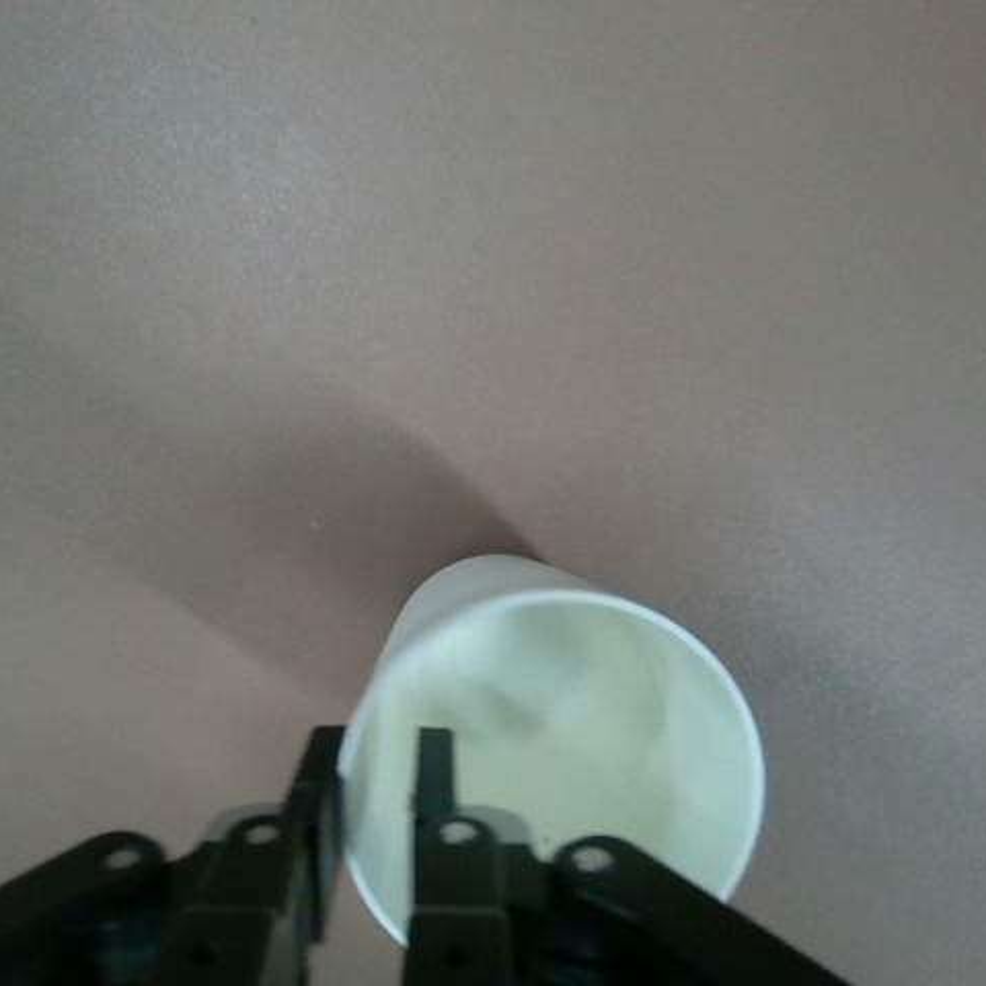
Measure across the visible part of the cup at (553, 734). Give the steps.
Real size ≈ 7.4 cm
Endpoints: (339, 762), (749, 710)
Size in pixels = √((749 − 339)² + (762 − 710)²) = 413 px
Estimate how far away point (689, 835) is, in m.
0.15
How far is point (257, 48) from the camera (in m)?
0.20
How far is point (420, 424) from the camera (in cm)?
21.5
